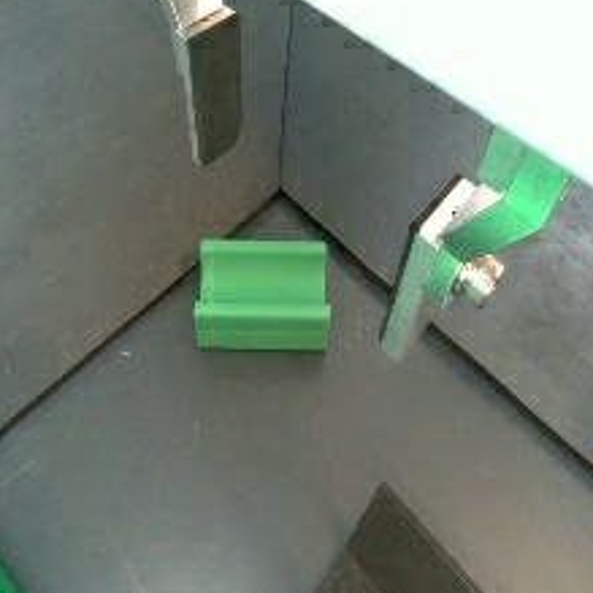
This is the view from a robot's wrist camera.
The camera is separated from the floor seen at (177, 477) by 11.0 in.
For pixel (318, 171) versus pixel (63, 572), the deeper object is pixel (318, 171).
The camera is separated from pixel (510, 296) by 12.5 in.
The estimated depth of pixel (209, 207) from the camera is 14.5 in.
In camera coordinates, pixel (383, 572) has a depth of 9.7 in.
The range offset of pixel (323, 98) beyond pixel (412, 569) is 6.1 in.
